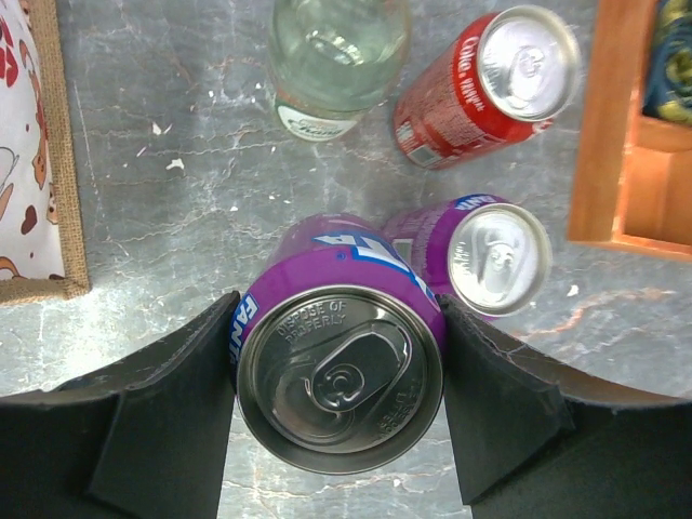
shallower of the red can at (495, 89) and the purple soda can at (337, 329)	the purple soda can
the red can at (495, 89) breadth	6 centimetres
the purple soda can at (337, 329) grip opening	6 centimetres
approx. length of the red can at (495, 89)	11 centimetres
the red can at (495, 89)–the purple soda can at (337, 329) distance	15 centimetres
